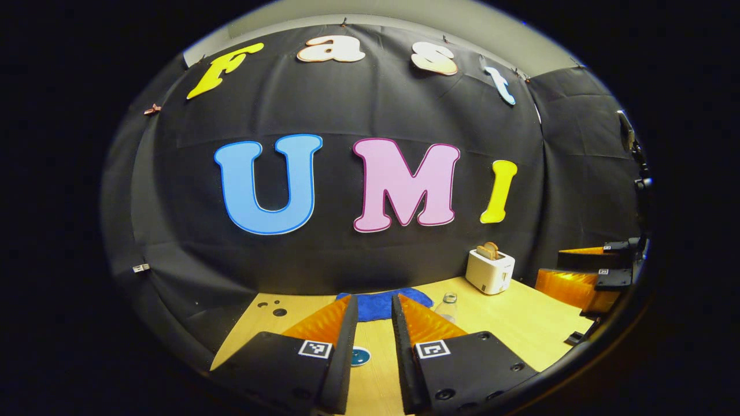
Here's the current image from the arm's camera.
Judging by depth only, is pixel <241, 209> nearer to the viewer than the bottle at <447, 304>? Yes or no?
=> No
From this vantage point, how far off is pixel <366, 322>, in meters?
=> Its depth is about 0.508 meters.
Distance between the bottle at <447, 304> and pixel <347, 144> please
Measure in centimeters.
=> ~52.8 centimeters
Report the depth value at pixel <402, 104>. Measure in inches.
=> Around 20.0 inches.
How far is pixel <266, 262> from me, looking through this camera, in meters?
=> About 0.544 meters from the camera.
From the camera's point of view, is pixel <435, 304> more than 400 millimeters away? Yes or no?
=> Yes
